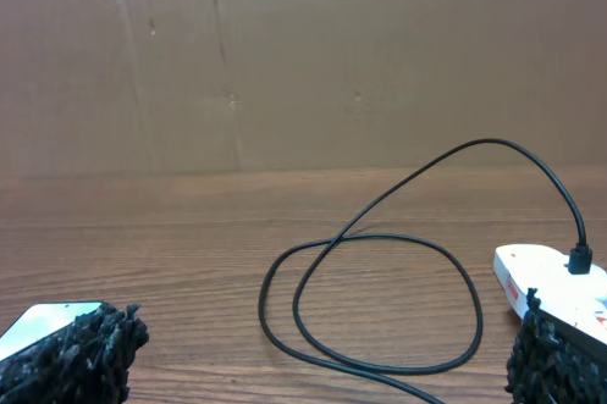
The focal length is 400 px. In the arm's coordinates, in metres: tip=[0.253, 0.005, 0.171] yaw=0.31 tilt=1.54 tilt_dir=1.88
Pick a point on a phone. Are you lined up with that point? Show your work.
Phone: at (47, 317)
Spot straight below the gripper: below the image
Gap right in the image ~ -0.262 m
Gap up in the image ~ 0.191 m
Image right, in the arm's axes = (cos(yaw), sin(yaw)) = (cos(0.31), sin(0.31)) = (0.952, 0.305)
Image up, in the arm's axes = (-sin(yaw), cos(yaw)) = (-0.305, 0.952)
Move = gap right * image right + gap up * image up = -0.262 * (0.952, 0.305) + 0.191 * (-0.305, 0.952) = (-0.308, 0.102) m
New position = tip + move = (0.253, 0.005) + (-0.308, 0.102) = (-0.055, 0.107) m
Distance to move = sqrt((-0.308)**2 + 0.102**2) = 0.324 m
Lined up (within 0.02 m)? 0.324 >= 0.02, so no
